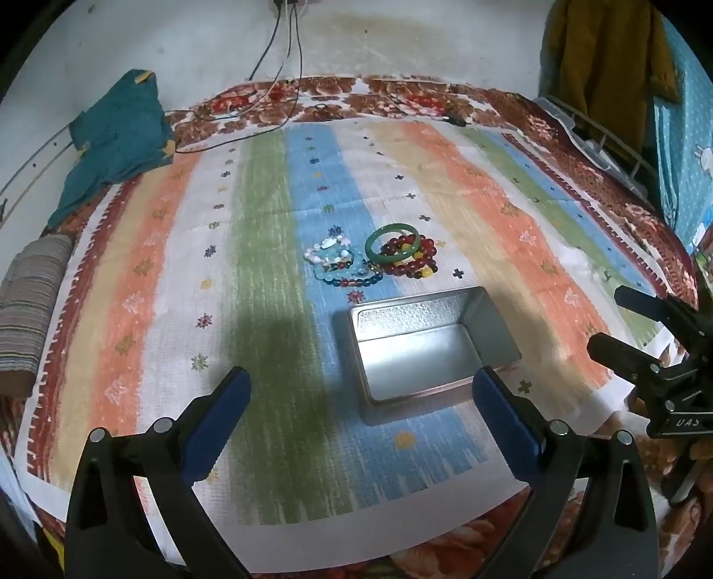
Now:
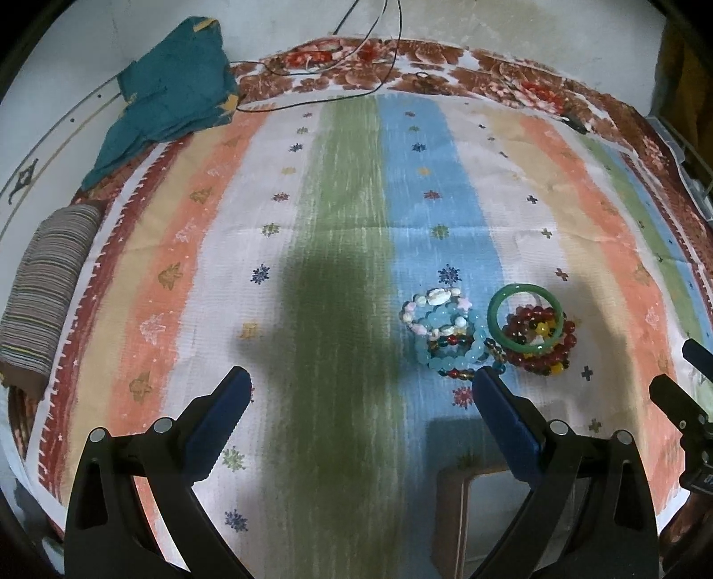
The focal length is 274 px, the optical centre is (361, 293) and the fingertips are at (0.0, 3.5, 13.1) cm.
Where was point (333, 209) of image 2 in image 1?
[255, 207]
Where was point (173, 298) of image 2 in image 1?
[147, 280]
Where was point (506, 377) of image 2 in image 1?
[387, 282]
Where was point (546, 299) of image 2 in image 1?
[408, 230]
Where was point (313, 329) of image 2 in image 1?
[248, 272]
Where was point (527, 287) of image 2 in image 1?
[393, 226]
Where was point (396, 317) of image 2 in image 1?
[300, 259]
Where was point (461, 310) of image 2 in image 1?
[343, 245]
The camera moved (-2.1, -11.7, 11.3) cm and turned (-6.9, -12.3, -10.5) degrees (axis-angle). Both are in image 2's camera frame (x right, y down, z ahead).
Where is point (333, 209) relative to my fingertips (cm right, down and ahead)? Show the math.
Same point in image 1: (255, 207)
Lens distortion: too large to triangulate
Depth by eye ≈ 30.7 cm
Right of the camera ≈ -3.2 cm
Down from the camera ≈ -9.8 cm
From the fingertips = (right, down, depth) - fingertips = (-3.2, -9.8, 30.7) - (0.0, 3.5, 13.1) = (-3.2, -13.3, 17.6) cm
Would the fingertips close on that exact spot? no
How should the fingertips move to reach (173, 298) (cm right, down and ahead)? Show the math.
Same point in image 1: (147, 280)
Lens distortion: too large to triangulate
Depth by eye ≈ 25.4 cm
Right of the camera ≈ -21.0 cm
Down from the camera ≈ 0.6 cm
From the fingertips = (right, down, depth) - fingertips = (-21.0, 0.6, 25.4) - (0.0, 3.5, 13.1) = (-21.0, -2.9, 12.3) cm
Would the fingertips close on that exact spot? no
